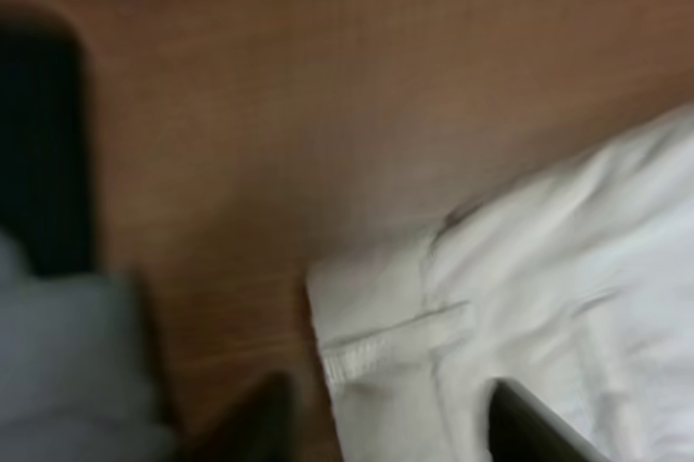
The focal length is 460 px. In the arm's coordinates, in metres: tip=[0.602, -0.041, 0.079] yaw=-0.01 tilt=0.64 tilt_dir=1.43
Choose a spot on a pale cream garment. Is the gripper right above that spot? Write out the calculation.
Pale cream garment: at (634, 287)
Going straight down, the gripper lands at: (371, 358)
Gap right in the image ≈ 0.106 m
Gap up in the image ≈ 0.027 m
Image right, in the arm's axes = (cos(yaw), sin(yaw)) = (cos(-0.01), sin(-0.01)) = (1.000, -0.010)
Image up, in the arm's axes = (-sin(yaw), cos(yaw)) = (0.010, 1.000)
Move = gap right · image right + gap up · image up = 0.106 · (1.000, -0.010) + 0.027 · (0.010, 1.000) = (0.106, 0.026) m
New position = tip + move = (0.602, -0.041) + (0.106, 0.026) = (0.708, -0.015) m
Distance to move = √(0.106² + 0.026²) = 0.109 m
Lined up (within 0.02 m)? 0.109 ≥ 0.02, so no
